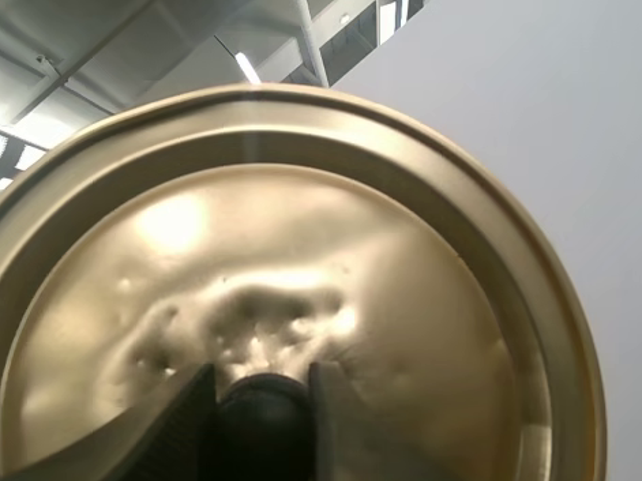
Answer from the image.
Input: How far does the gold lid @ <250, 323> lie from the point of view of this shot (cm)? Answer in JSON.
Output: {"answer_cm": 13.7}
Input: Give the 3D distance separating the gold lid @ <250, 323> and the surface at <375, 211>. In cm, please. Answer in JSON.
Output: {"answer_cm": 4.5}
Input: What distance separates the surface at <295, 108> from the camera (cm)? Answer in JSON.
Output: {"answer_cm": 14.1}
